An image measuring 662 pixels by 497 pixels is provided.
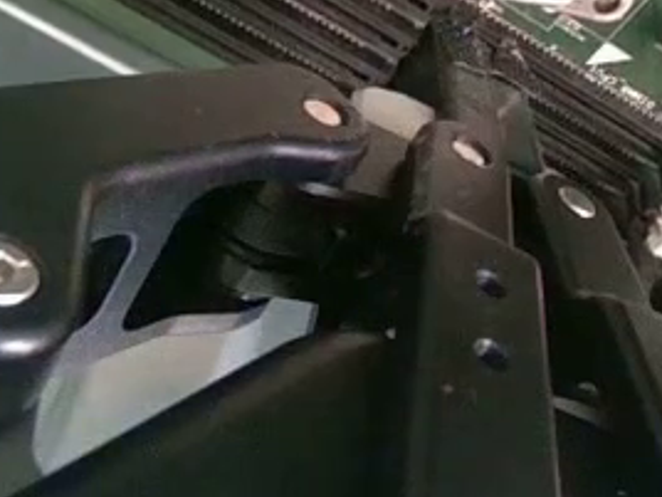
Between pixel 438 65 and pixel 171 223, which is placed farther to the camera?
pixel 438 65

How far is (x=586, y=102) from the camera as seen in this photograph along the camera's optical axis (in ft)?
0.628

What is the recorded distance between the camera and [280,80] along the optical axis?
11.2 centimetres

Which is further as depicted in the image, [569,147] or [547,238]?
[569,147]

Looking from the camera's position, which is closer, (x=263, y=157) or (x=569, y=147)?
(x=263, y=157)

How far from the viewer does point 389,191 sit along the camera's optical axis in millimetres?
114

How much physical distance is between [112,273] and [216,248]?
16mm

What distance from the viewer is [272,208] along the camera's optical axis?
0.108 metres

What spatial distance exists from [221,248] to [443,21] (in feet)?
0.214

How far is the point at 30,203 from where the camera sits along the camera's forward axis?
0.079 metres

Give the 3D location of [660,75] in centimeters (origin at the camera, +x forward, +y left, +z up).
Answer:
(18.8, -6.5, 3.4)

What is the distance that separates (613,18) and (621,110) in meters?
0.021

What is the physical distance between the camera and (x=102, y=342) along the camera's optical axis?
0.315ft

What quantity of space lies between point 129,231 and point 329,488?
0.032 meters

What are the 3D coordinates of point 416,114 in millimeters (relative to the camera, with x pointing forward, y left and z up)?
(130, -11, 18)

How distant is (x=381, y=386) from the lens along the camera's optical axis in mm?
83

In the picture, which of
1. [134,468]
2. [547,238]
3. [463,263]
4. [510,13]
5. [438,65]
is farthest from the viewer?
[510,13]

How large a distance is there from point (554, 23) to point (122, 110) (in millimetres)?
113

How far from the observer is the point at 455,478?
69 millimetres

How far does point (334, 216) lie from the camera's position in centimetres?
11.1

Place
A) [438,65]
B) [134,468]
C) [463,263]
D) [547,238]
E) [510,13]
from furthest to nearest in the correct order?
[510,13] → [438,65] → [547,238] → [463,263] → [134,468]

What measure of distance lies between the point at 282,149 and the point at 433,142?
2.3 cm

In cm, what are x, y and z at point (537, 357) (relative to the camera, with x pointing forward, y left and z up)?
(8.6, -1.8, -0.9)
